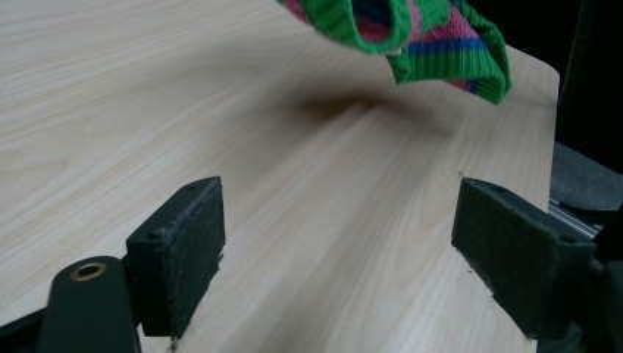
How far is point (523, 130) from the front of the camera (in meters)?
0.279

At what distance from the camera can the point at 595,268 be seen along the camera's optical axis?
64 mm

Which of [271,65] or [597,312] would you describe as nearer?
[597,312]

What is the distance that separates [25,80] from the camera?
0.616ft

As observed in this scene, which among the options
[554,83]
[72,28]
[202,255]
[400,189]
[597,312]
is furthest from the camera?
[554,83]

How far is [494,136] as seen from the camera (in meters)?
0.262

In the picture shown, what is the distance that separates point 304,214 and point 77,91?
0.514 feet

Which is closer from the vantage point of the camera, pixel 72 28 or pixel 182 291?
pixel 182 291

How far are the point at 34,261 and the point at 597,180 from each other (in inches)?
73.43

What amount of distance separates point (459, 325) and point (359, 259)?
0.055 metres

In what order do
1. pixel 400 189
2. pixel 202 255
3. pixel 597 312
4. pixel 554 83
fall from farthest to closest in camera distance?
pixel 554 83 → pixel 400 189 → pixel 202 255 → pixel 597 312

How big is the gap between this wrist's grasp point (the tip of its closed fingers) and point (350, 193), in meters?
0.076

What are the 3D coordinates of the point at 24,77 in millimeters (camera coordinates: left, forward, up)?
(172, 189, 59)

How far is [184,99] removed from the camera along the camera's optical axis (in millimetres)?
208

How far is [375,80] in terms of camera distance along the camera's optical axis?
277mm

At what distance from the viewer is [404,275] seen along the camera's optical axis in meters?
0.161

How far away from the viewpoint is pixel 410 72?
0.212m

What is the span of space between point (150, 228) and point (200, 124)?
14.1cm

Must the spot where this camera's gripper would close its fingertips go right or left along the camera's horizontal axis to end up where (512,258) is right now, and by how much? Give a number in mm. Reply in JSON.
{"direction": "right", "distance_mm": 38}

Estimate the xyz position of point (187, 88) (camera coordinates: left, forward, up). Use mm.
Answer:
(84, 215, 59)

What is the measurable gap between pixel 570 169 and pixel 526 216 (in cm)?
172.9

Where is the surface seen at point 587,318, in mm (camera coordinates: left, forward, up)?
(-54, 62, -28)

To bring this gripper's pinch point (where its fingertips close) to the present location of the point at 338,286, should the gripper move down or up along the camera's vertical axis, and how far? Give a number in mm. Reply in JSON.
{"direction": "down", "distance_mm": 44}

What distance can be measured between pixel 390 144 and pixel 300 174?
0.075 m

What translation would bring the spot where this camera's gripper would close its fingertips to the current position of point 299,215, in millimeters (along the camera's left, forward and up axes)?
(16, 56, -13)

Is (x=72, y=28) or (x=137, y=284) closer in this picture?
(x=137, y=284)

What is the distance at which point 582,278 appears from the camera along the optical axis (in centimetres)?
6.4
